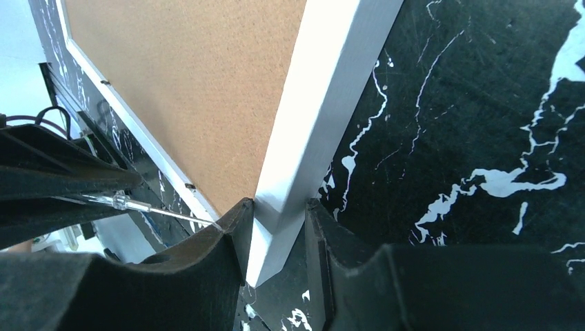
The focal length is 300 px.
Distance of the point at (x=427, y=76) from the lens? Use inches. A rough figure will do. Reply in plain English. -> From where the picture was taken, the point at (x=427, y=76) is about 4 inches away.
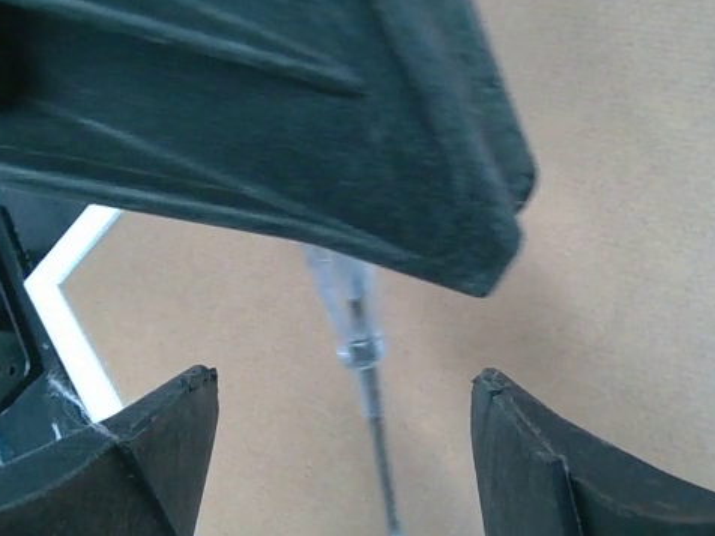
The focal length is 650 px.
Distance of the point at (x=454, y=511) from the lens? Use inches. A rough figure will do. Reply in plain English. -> From where the picture was taken, the point at (x=454, y=511) is about 9 inches away.
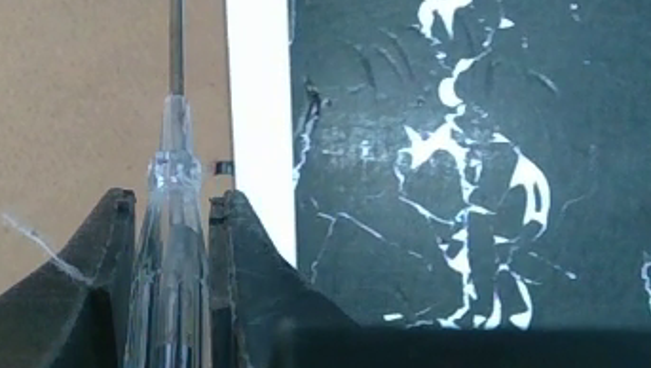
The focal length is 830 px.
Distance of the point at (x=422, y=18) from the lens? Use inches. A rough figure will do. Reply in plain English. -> From where the picture was taken, the point at (x=422, y=18) is about 11 inches away.
